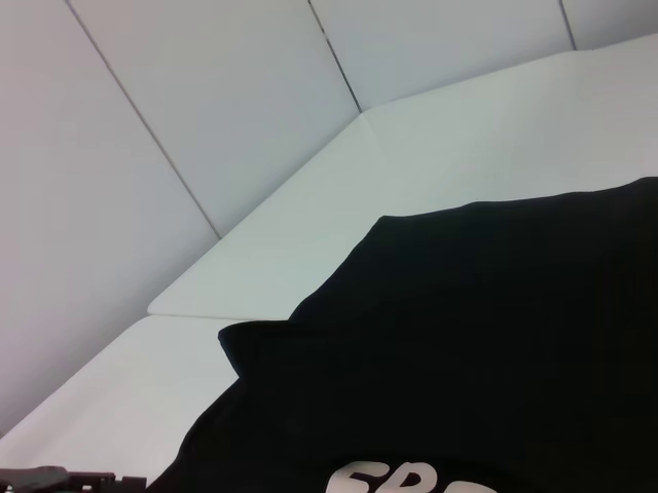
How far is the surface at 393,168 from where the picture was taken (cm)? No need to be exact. About 85 cm.
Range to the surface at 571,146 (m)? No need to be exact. About 0.65 m.
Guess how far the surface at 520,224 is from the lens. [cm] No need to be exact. About 56 cm.
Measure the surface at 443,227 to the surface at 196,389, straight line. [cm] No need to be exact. About 29 cm.
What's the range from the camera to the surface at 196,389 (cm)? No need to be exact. About 60 cm.
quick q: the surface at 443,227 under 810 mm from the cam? Yep.
